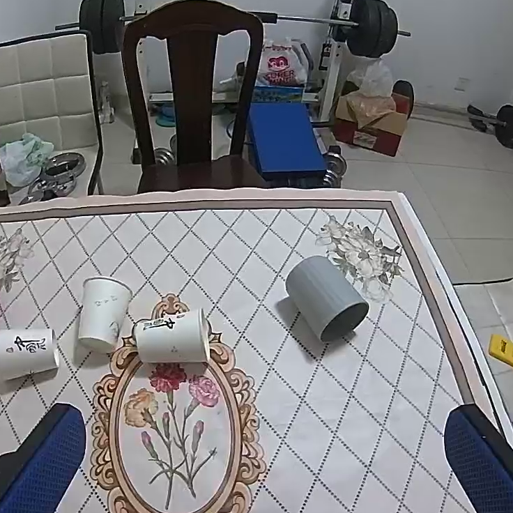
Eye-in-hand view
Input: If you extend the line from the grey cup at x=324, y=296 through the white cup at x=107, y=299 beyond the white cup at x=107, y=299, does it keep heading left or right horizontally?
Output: left
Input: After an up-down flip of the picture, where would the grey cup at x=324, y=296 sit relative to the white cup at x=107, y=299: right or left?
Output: right
